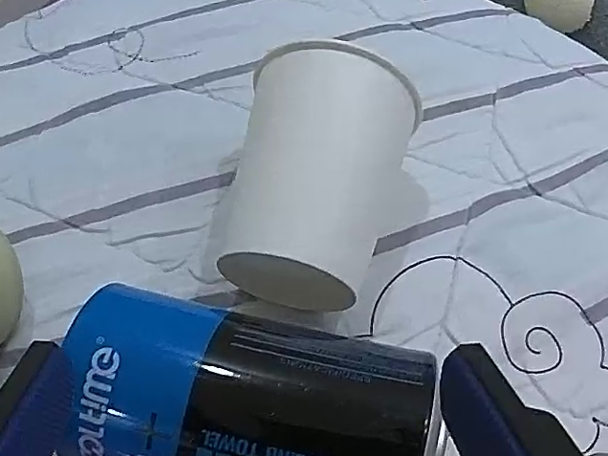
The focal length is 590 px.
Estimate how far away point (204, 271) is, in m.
0.242
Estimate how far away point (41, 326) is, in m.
0.230
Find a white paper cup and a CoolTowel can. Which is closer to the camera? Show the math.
White paper cup: pixel (336, 117), depth ≈ 20.9 cm
CoolTowel can: pixel (246, 419), depth ≈ 14.6 cm
Depths: 14.6 < 20.9
Closer to the camera: CoolTowel can
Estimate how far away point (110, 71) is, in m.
0.322
